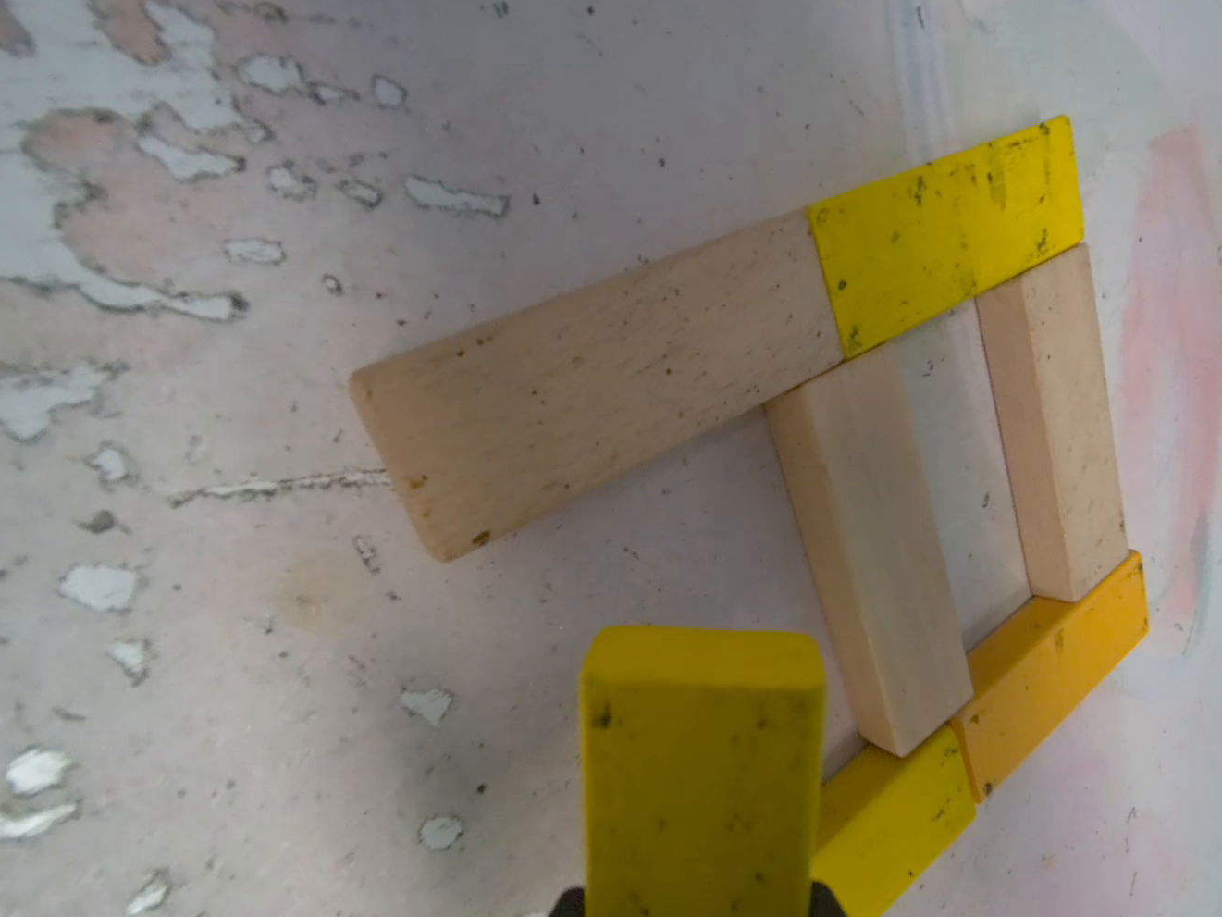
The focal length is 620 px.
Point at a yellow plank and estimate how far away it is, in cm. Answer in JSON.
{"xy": [895, 807], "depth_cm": 15.5}
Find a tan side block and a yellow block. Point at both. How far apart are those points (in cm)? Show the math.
Tan side block: pixel (525, 410), depth ≈ 10.1 cm
Yellow block: pixel (698, 706), depth ≈ 7.3 cm
Difference in the image plane ≈ 4.7 cm
Depth difference = 10.1 − 7.3 = 2.8 cm
Distance = √(difference in the image plane² + depth difference²) = √(4.7² + 2.8²) = 5.5 cm
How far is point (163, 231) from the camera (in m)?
0.088
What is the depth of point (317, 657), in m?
0.103
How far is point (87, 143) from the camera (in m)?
0.083
